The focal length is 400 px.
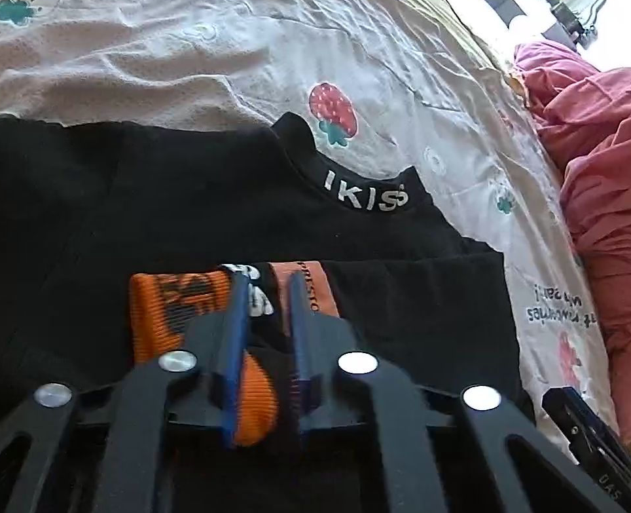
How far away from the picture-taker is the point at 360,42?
443 mm

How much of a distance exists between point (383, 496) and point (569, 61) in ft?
4.180

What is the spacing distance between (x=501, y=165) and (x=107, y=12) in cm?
55.9

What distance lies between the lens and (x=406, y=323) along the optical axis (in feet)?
0.960

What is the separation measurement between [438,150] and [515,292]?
0.635ft

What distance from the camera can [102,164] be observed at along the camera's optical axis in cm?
18.5

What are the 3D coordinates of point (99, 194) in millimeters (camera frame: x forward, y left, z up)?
(178, 107, 28)

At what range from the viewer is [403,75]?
473mm

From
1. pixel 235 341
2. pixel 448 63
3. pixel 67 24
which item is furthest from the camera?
pixel 448 63

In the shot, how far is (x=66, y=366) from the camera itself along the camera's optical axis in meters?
0.135

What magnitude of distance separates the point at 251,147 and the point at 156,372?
202 millimetres

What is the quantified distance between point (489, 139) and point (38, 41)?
60.8 centimetres

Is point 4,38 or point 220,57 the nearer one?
point 4,38

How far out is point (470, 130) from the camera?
529mm

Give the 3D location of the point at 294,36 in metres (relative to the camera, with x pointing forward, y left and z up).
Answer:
(0.366, 0.018, 0.222)

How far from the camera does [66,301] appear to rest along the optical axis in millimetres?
150

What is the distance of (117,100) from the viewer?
20.4cm

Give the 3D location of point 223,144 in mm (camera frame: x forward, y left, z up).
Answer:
(243, 58, 70)

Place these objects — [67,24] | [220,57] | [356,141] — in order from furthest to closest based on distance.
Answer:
[356,141], [220,57], [67,24]

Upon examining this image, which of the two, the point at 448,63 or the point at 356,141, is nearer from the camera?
the point at 356,141

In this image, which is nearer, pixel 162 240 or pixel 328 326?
pixel 328 326

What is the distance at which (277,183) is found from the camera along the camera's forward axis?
26.0 centimetres

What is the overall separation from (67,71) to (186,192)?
10.2cm
